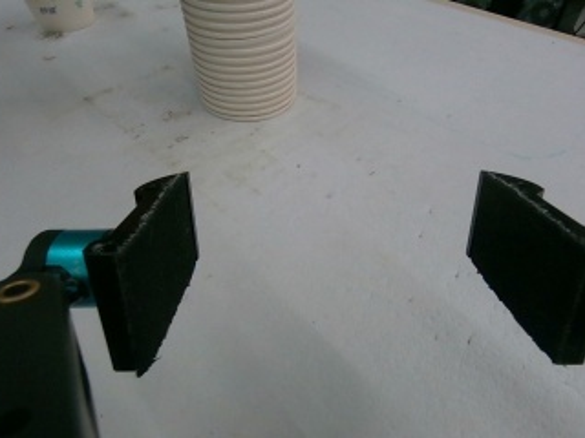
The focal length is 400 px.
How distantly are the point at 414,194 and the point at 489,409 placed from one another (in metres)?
0.116

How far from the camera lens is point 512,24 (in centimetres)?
38.8

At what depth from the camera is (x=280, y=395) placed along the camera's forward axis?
15.1 cm

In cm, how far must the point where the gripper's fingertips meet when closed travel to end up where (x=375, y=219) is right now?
10.4

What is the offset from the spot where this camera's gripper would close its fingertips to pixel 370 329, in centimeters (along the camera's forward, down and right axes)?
(5.7, 4.1, 2.2)

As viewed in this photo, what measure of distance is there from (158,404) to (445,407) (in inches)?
4.23

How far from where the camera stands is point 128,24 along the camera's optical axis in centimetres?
40.2

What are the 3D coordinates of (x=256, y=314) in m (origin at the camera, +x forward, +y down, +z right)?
(0.175, 0.042, -0.015)

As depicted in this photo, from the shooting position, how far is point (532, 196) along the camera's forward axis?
8.8 cm

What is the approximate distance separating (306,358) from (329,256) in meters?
0.053

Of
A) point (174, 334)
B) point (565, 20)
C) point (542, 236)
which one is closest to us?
point (542, 236)

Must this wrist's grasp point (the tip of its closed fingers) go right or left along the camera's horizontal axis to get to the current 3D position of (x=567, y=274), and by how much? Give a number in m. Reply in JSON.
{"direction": "right", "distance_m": 0.040}

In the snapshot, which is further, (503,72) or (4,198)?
(503,72)

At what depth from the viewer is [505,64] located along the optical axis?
329 millimetres

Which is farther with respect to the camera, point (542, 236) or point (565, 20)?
point (565, 20)

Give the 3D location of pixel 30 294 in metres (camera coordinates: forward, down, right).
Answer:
(0.068, 0.013, -0.045)

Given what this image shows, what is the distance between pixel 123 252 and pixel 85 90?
0.293 meters

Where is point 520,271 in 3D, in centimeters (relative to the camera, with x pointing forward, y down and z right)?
(8.8, 1.2, 5.1)

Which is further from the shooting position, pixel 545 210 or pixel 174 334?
pixel 174 334

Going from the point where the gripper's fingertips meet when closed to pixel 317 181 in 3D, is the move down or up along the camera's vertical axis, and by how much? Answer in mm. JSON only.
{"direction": "up", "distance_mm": 28}

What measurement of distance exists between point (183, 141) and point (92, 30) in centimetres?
22.6

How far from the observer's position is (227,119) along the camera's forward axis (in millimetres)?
278

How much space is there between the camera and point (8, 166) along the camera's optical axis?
250 millimetres

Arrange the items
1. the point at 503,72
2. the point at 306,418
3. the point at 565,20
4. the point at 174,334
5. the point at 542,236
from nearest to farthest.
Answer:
the point at 542,236 < the point at 306,418 < the point at 174,334 < the point at 503,72 < the point at 565,20

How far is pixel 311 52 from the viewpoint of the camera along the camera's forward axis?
13.86 inches

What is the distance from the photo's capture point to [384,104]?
0.946ft

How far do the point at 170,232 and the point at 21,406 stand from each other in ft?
0.170
